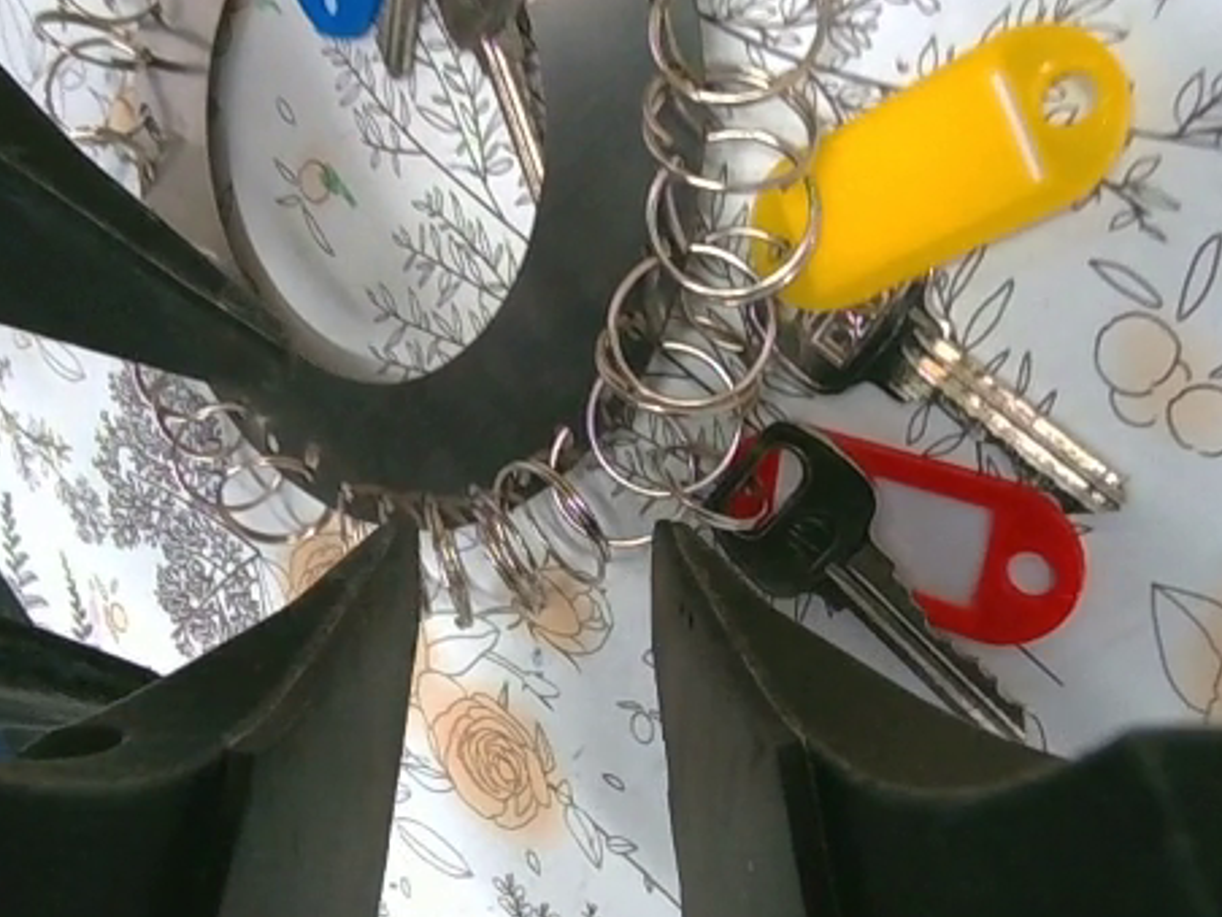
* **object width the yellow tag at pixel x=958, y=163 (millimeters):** 21
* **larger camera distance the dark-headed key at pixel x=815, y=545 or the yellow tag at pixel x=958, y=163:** dark-headed key
